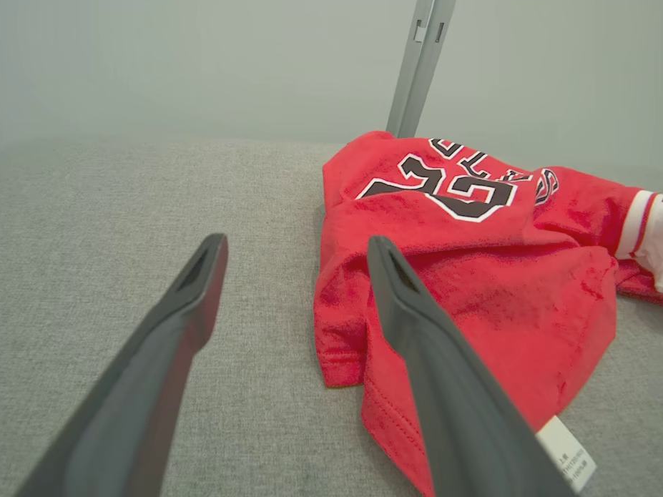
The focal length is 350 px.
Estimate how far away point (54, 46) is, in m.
0.653
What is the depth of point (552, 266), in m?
0.217
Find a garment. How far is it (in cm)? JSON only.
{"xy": [525, 242], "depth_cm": 21.0}
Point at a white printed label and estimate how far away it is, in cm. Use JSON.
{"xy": [576, 463], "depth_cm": 17.0}
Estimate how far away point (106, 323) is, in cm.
21.2
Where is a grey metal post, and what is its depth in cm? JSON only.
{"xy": [413, 104], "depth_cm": 74.7}
